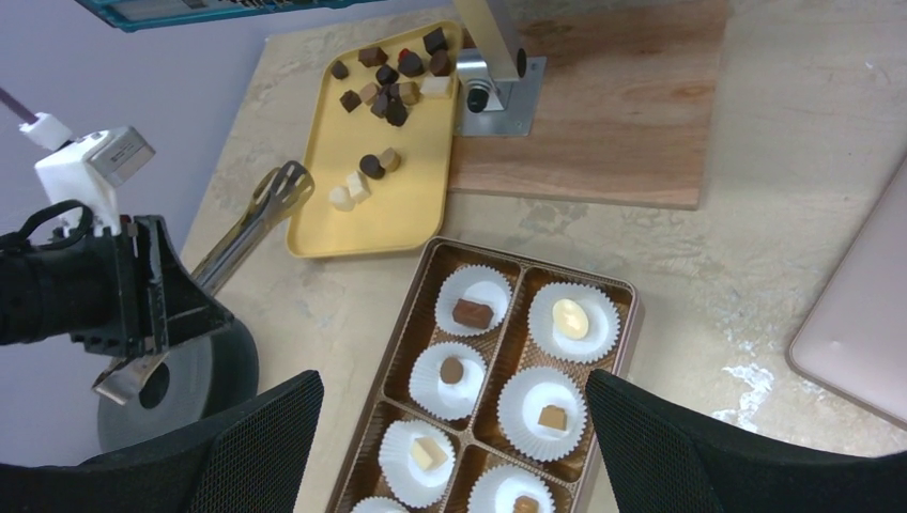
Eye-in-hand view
If the wooden board seen at (612, 150) were pushed directly toward the centre of the photo, which way would it move in the image, right or left?
(A) right (B) left
Answer:
(B)
On which side should I place a label so it sits over the wooden board seen at (612, 150), right or left?
(A) left (B) right
Answer:
(B)
